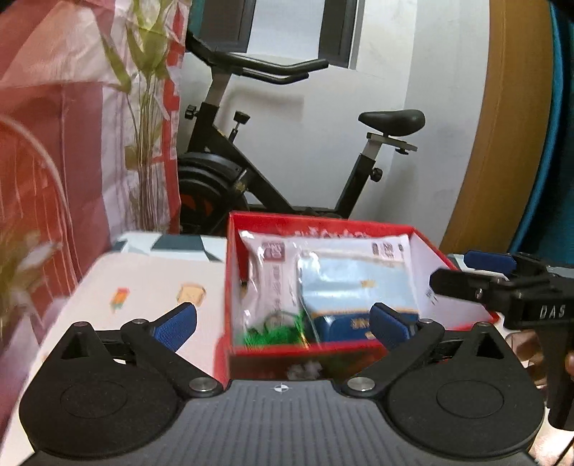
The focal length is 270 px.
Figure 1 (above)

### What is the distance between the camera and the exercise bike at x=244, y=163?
904 mm.

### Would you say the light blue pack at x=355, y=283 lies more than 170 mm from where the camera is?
Yes.

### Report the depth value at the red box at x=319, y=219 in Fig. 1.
390 mm.

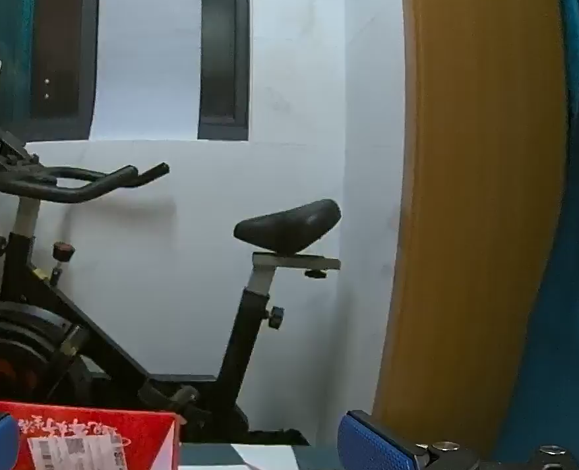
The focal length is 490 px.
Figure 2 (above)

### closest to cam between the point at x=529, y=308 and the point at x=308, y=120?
The point at x=529, y=308.

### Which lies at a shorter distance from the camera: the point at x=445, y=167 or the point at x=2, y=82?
The point at x=445, y=167.

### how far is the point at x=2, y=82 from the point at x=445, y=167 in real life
1411 mm.

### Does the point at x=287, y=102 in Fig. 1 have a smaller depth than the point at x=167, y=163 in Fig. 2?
Yes.

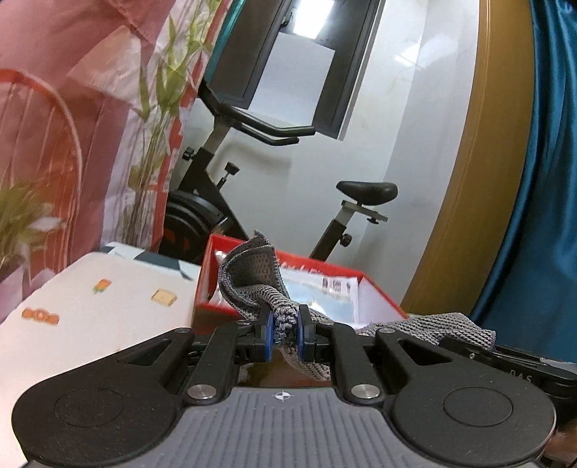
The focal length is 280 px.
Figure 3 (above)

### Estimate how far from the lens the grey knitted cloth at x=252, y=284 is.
164 mm.

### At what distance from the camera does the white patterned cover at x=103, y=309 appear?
344 mm.

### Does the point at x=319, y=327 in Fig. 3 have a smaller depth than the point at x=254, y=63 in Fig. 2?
Yes.

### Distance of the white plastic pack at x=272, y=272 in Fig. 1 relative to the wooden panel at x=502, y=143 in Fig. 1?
764 mm.

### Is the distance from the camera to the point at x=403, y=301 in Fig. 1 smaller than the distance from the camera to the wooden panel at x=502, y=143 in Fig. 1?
Yes.

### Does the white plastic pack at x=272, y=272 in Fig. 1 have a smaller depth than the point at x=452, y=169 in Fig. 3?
Yes.

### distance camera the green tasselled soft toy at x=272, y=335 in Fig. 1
317 mm.

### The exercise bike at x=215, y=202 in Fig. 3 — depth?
1018 mm.

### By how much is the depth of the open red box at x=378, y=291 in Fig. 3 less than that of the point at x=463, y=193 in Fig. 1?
212 mm.

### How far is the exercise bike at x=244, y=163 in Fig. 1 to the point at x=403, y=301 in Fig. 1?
738 mm.

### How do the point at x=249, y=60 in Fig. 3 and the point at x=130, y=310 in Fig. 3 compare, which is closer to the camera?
The point at x=130, y=310 in Fig. 3.

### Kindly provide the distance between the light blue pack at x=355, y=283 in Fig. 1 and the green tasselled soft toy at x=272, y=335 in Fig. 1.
124 mm.

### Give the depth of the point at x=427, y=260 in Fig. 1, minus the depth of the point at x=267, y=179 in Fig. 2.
-1007 mm.

